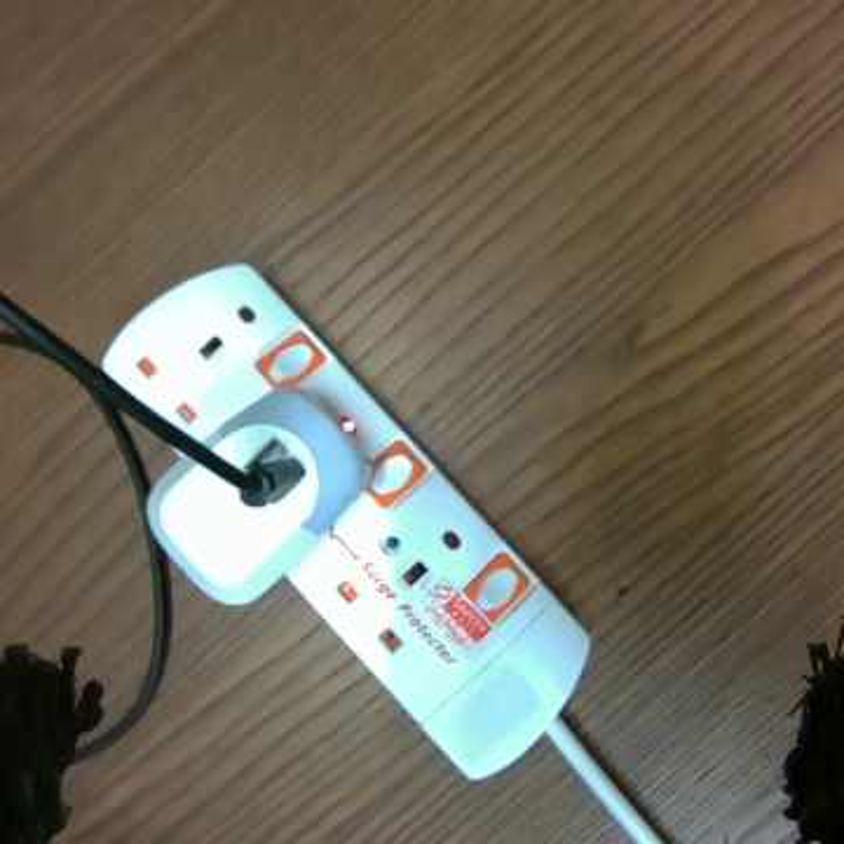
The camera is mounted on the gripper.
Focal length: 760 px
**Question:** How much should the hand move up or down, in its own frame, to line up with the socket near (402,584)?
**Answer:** For the arm to point straight at the socket near (402,584), its up/down shift in the gripper's own frame is 0.093 meters down.

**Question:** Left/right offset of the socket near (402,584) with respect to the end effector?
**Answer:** In the left-right direction, the socket near (402,584) is displaced from the claw by 0.016 meters to the left.

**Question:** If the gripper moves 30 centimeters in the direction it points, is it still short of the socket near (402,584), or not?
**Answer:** no

